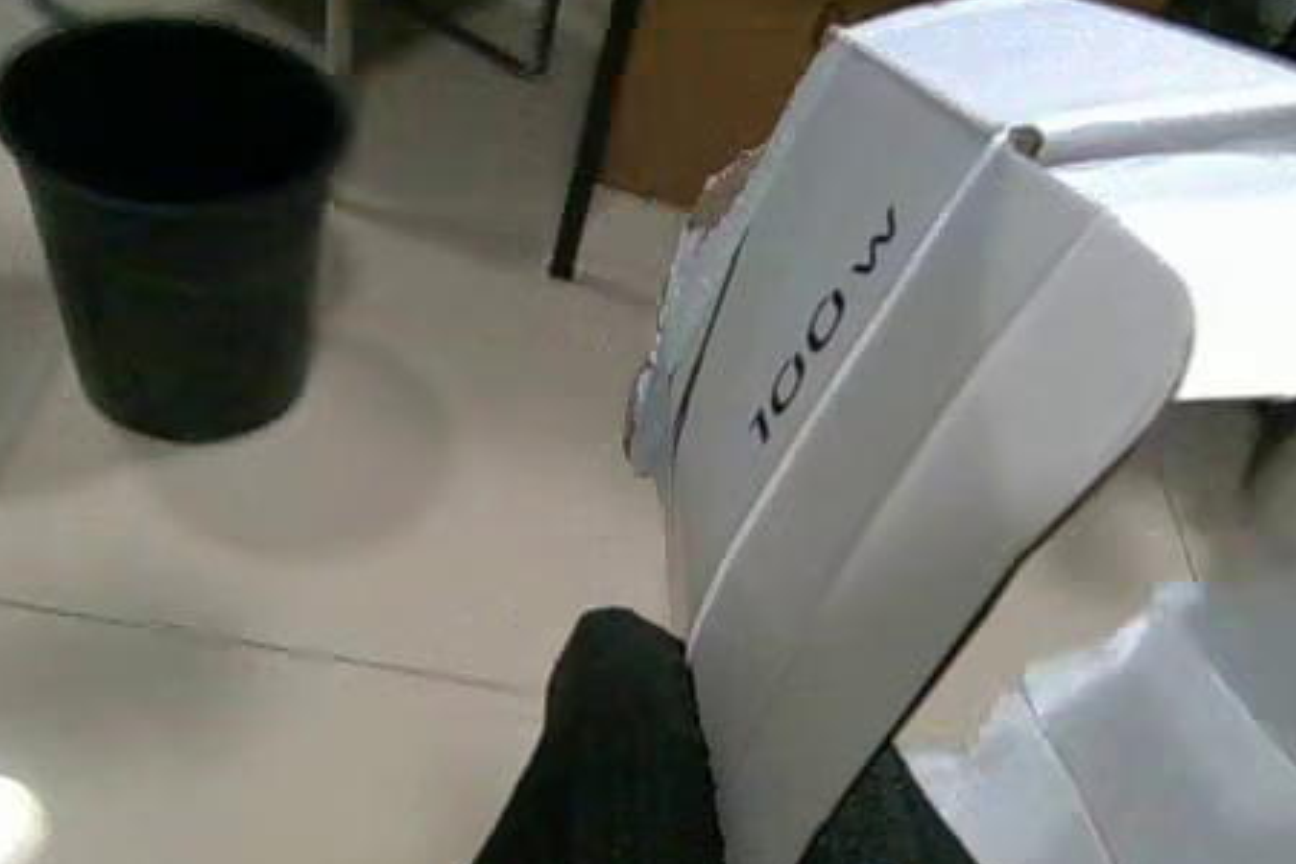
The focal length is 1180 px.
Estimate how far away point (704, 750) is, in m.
0.073
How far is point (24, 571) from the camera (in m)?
0.884
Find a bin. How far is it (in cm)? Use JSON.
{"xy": [182, 211], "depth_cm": 79.9}
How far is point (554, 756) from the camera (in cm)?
7.0
